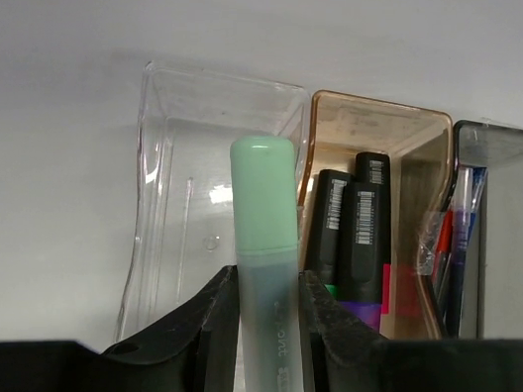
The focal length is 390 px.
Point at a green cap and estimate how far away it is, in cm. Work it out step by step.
Location: (263, 159)
Edge pixels: (261, 137), (266, 252)
Apparent size = sqrt((266 - 261)^2 + (252 - 137)^2) = 115 px
Actual size: about 3.8 cm
Depth = focal length * actual size / apparent size = 390 * 3.8 / 115 = 12.9 cm
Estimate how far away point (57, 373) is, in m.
0.036
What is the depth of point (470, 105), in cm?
28.3
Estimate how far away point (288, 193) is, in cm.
13.2
